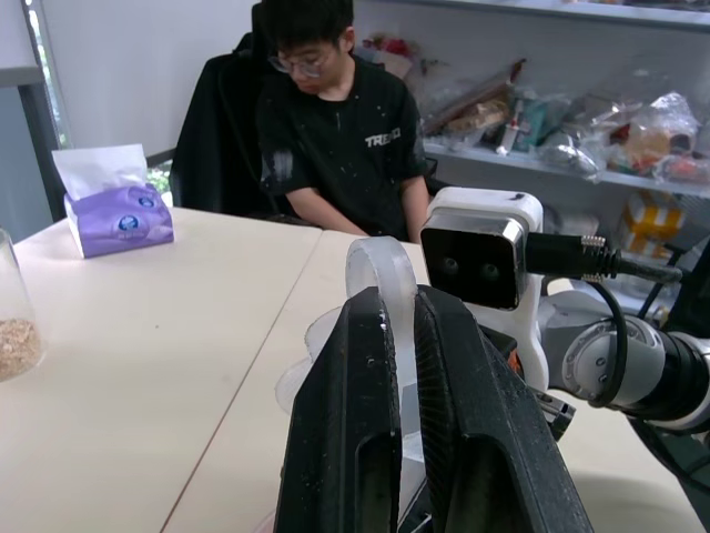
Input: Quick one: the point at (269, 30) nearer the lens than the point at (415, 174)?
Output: yes
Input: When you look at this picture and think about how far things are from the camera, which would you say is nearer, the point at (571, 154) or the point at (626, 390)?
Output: the point at (626, 390)
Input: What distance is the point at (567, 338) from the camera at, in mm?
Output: 245 mm
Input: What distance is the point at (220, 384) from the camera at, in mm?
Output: 394 mm
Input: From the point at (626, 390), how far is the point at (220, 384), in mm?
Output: 316 mm
